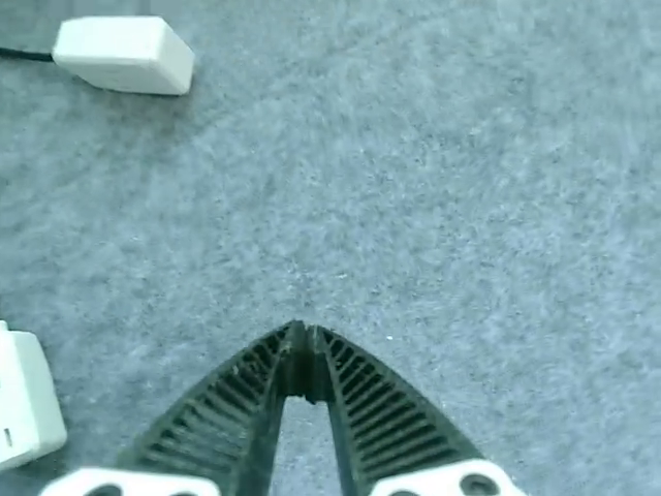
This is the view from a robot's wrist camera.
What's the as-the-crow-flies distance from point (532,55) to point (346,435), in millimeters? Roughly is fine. about 210 mm
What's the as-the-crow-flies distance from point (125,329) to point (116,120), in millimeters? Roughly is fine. about 95 mm
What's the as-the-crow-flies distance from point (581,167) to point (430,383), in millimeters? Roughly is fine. about 121 mm
